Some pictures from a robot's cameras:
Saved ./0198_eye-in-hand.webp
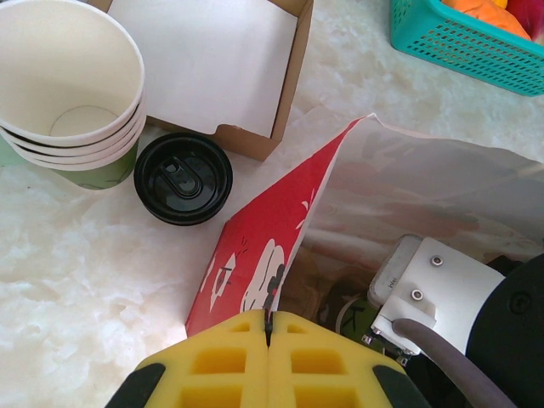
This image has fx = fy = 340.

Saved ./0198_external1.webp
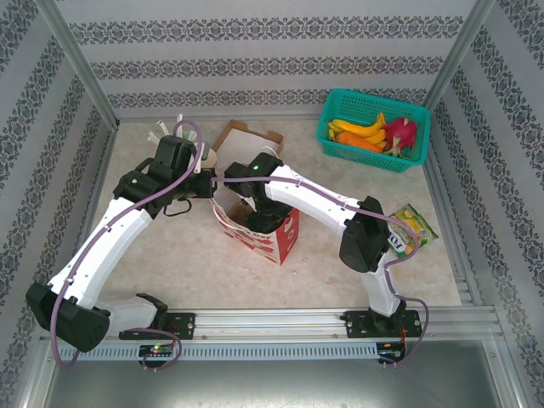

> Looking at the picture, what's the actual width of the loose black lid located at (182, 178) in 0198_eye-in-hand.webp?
about 0.090 meters
